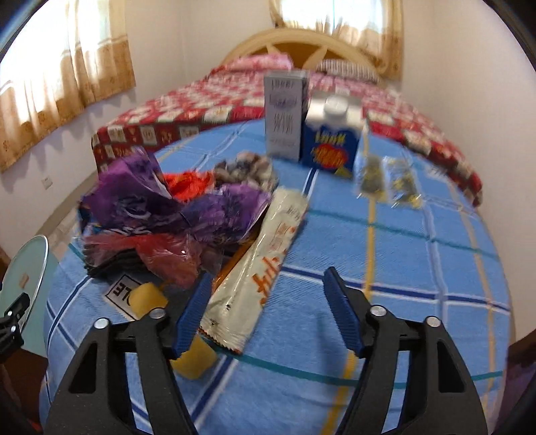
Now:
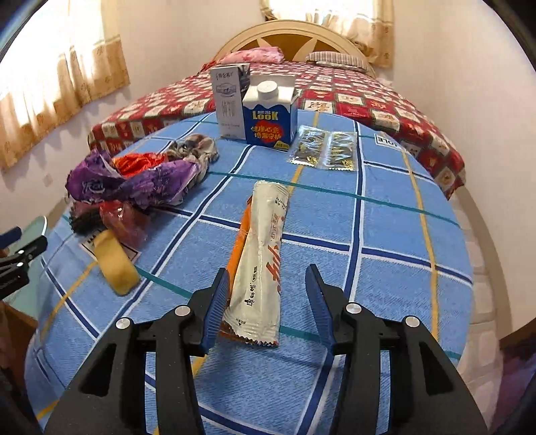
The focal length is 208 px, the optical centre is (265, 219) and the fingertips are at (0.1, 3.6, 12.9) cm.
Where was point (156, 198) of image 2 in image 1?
[225, 235]
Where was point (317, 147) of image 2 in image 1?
[379, 178]
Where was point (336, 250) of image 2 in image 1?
[425, 299]
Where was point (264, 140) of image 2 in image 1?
[324, 166]
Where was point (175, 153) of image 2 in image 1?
[227, 174]
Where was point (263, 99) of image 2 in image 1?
[330, 120]
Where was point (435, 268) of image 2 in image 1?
[490, 305]
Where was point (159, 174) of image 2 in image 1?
[229, 201]
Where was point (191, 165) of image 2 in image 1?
[258, 193]
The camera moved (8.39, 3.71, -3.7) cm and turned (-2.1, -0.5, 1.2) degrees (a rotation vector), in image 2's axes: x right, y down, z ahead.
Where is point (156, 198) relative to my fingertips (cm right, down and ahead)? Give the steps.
In image 1: (225, 235)
Lens distortion: too large to triangulate
Depth by eye: about 19.1 cm
Right of the camera: about -11.1 cm
Down from the camera: about -2.1 cm
From the fingertips = (right, down, depth) - fingertips = (-11.1, -2.1, 19.1) - (0.1, 3.6, 12.9) = (-11.2, -5.7, 6.2) cm
Would closing now pinch that exact spot? no
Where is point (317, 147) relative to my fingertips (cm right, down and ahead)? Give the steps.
In image 1: (379, 178)
Lens distortion: too large to triangulate
Depth by eye: about 29.3 cm
Right of the camera: about 8.0 cm
Down from the camera: about -10.9 cm
From the fingertips = (right, down, depth) - fingertips = (8.0, -10.9, 29.3) - (0.1, 3.6, 12.9) = (7.9, -14.5, 16.4) cm
Would closing now pinch that exact spot? no
